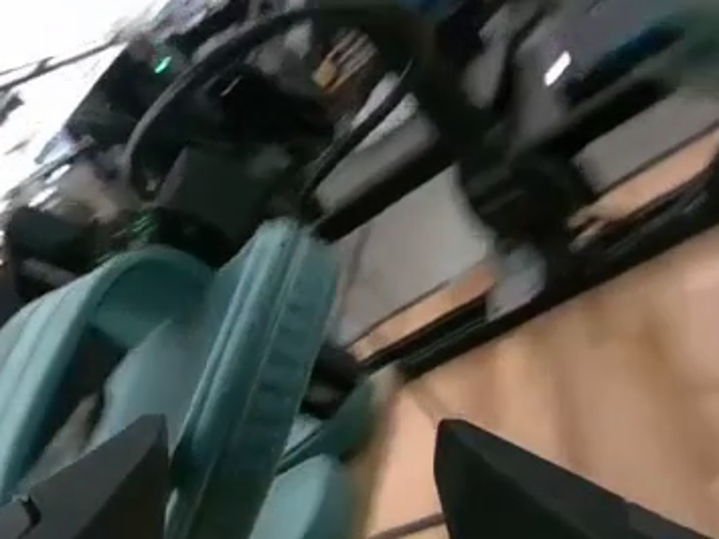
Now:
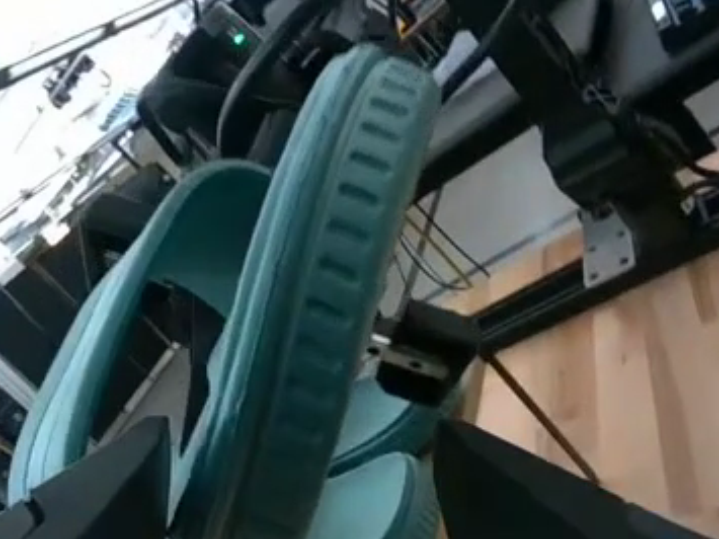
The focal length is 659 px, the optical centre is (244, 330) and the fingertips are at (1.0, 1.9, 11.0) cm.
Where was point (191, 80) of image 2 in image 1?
[115, 109]
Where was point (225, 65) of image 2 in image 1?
[147, 87]
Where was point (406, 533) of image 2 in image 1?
[318, 538]
